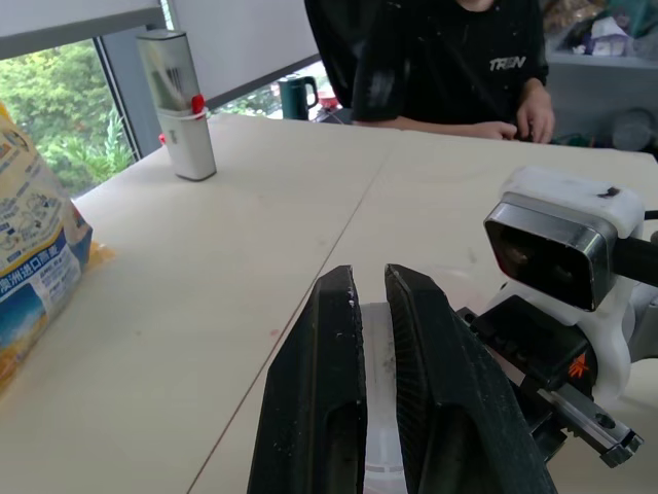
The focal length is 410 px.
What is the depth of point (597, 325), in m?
0.163
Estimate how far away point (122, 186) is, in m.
0.562
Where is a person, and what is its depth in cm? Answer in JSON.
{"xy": [441, 63], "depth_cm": 87.4}
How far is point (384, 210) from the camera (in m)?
0.503
